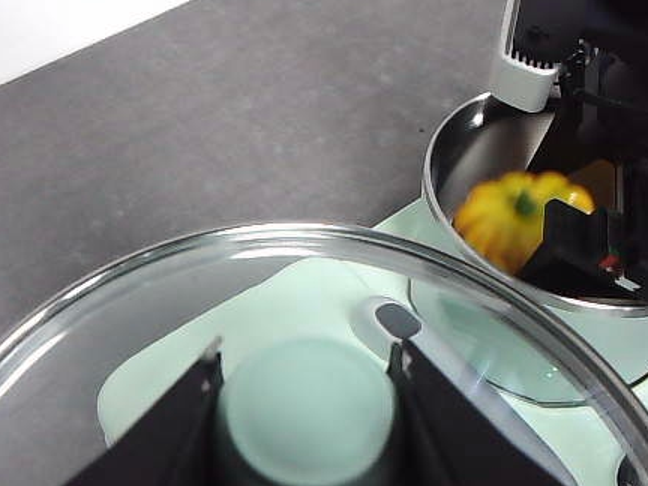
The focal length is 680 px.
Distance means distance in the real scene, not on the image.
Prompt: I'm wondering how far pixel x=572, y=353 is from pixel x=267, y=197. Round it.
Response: 39 cm

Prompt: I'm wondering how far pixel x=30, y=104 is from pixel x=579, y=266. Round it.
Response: 50 cm

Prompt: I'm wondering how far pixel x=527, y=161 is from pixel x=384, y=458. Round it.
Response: 33 cm

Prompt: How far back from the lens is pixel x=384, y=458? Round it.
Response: 10 cm

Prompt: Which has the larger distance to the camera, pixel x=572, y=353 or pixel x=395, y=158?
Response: pixel x=395, y=158

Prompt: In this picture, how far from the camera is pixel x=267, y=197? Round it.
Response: 54 cm

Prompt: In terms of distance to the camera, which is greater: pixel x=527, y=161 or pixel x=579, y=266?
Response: pixel x=527, y=161

